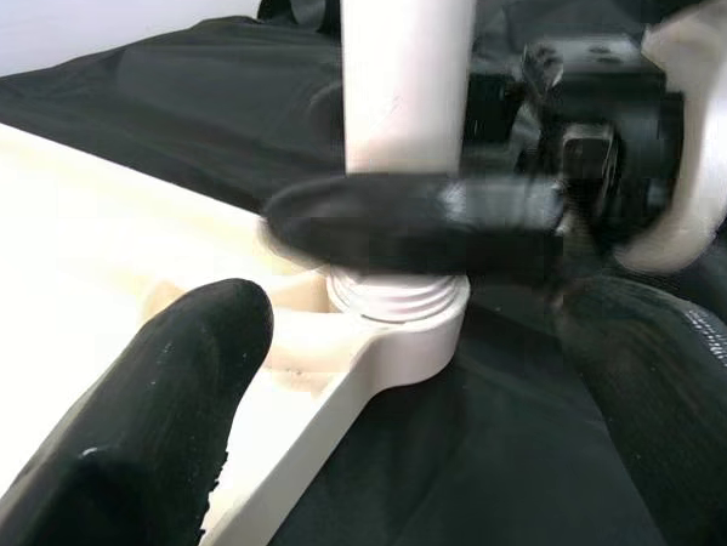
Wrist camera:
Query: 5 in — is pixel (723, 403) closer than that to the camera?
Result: yep
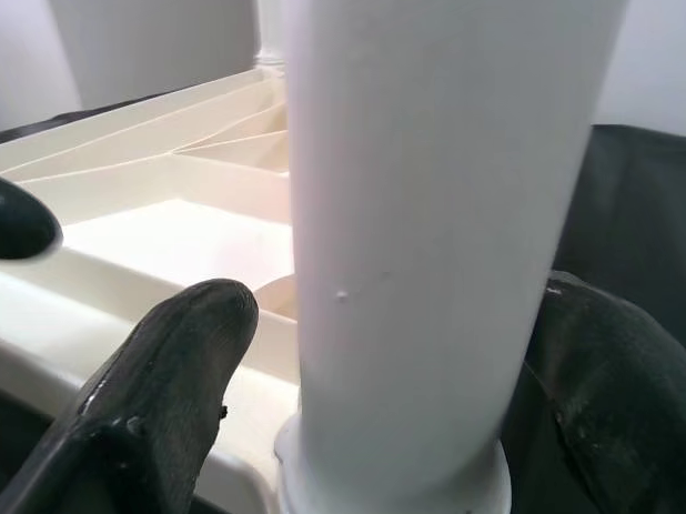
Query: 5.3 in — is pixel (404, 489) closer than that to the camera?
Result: yep
